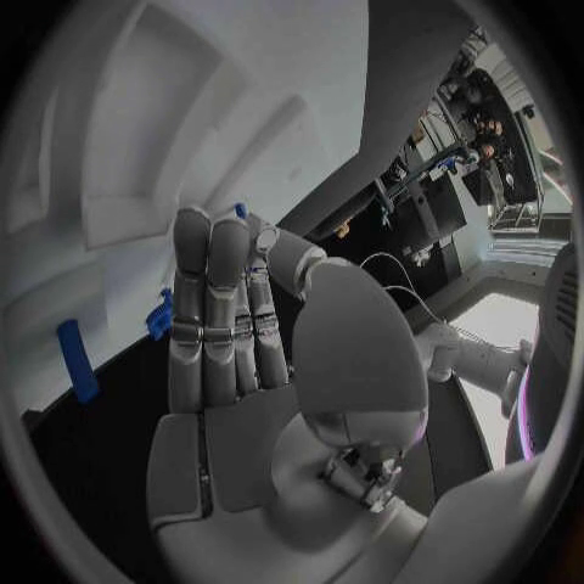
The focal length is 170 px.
Give me the range from the camera to the point at [325, 189]. Give it in millimetres. 268
Give me the range from the camera to the point at [240, 187]. Give it in millimetres. 105
Give me the range from the camera to the point at [360, 136]. Give it in millimetres. 153
Give me the range from the camera to the point at [159, 319]. Give it in millimetres. 188
Give me the range from the camera to the point at [315, 138]. Give it in millimetres. 108
Give me the range from the camera to the point at [309, 134]. Give it in millimetres. 100
